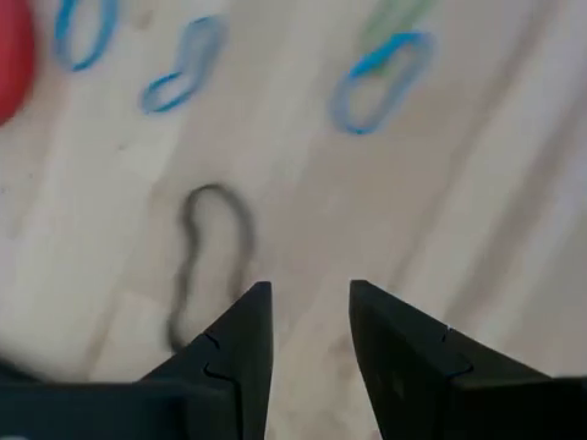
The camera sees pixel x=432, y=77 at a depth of 10.5in.
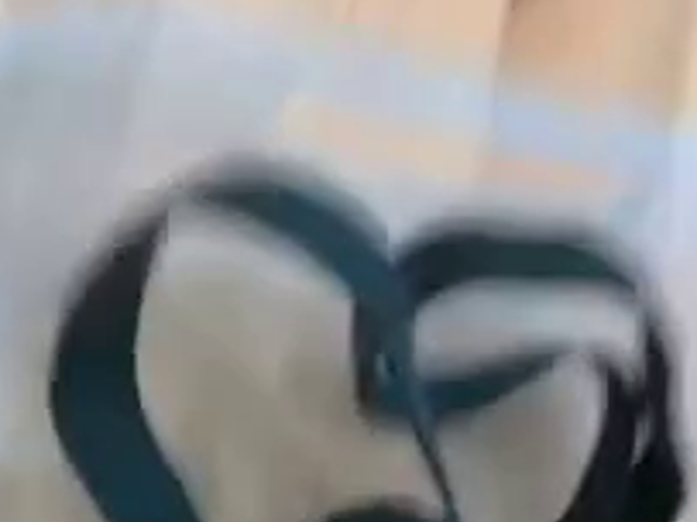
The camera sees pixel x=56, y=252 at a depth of 8.0in.
